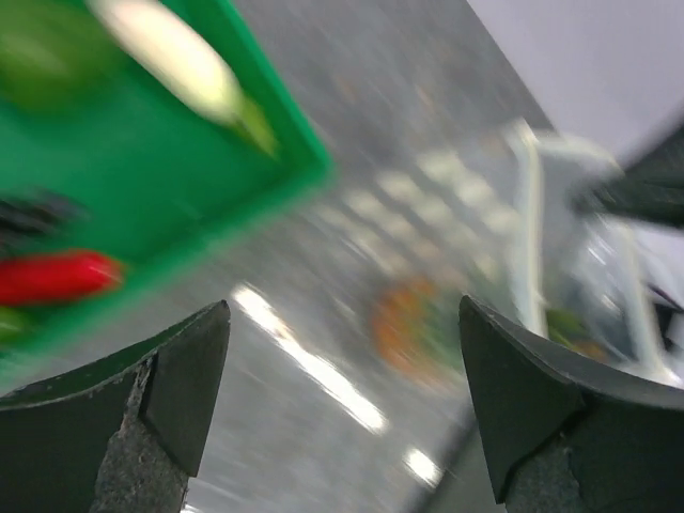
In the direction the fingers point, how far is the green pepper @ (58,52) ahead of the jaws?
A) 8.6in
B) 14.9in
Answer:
A)
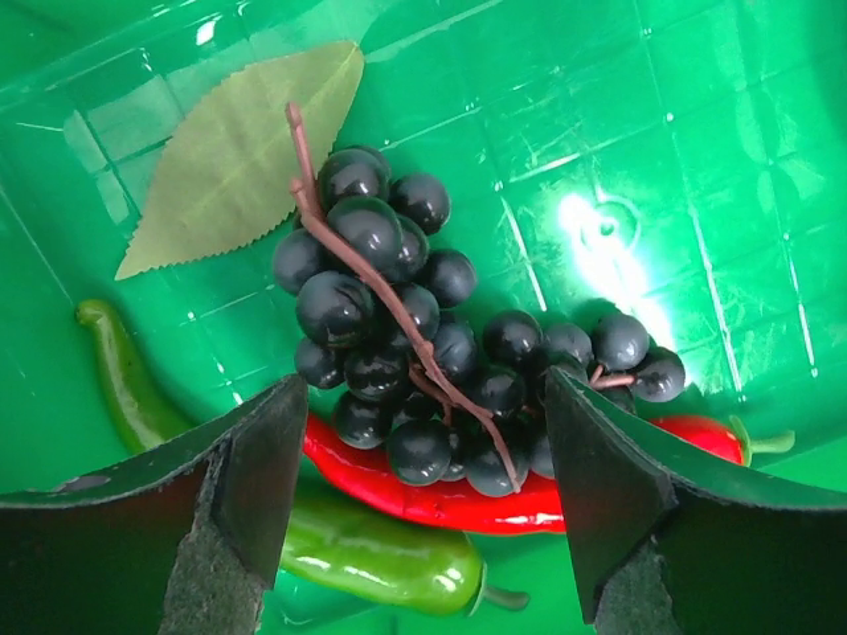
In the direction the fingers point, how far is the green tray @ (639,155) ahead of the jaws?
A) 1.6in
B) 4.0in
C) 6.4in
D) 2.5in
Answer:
D)
